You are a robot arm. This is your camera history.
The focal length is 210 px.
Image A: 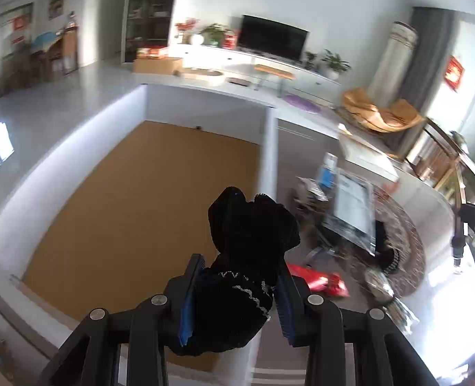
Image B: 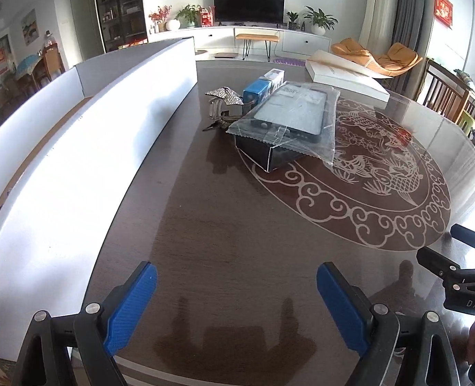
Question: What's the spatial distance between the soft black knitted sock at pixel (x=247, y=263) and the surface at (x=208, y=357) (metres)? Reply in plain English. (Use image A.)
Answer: roughly 0.165 meters

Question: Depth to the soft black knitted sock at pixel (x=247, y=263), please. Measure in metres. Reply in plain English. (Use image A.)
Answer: I'd say 0.105 meters.

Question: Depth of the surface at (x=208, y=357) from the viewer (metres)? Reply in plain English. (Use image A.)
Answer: Maybe 0.179 meters.

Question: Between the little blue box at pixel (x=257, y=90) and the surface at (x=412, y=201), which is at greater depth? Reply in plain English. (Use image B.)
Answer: Farther: the little blue box at pixel (x=257, y=90)

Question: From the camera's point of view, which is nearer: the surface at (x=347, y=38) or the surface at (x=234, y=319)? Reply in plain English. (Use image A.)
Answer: The surface at (x=234, y=319) is nearer the lens.

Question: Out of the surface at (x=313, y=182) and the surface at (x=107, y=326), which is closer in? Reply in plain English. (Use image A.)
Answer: The surface at (x=107, y=326), by the look of it.

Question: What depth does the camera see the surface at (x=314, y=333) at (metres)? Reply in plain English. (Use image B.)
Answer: 0.118 meters, roughly.

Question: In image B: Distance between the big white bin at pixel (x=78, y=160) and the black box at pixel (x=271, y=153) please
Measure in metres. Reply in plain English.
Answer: Approximately 0.166 meters.

